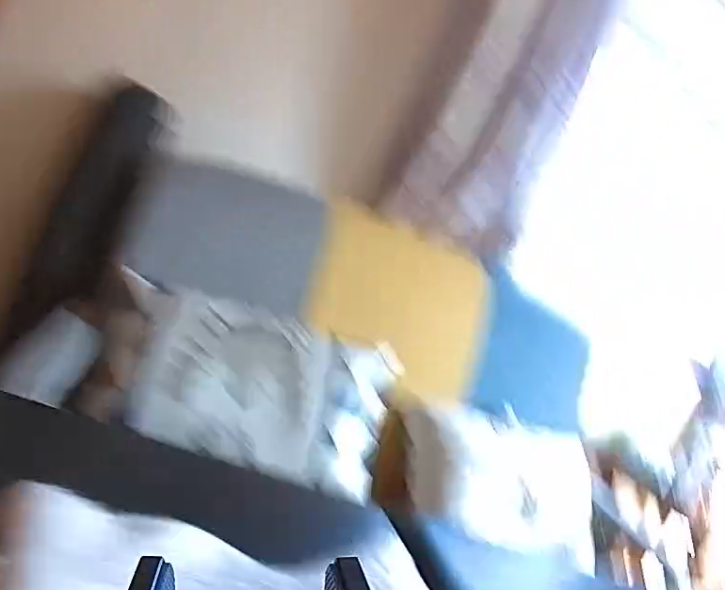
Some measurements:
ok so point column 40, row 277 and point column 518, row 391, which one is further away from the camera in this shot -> point column 518, row 391
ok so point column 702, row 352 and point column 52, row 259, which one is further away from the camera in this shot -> point column 702, row 352
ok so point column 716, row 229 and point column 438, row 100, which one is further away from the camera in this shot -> point column 716, row 229
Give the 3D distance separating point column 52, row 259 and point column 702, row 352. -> 209 centimetres
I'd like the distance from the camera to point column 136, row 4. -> 122 centimetres
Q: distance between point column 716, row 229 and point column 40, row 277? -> 213 centimetres
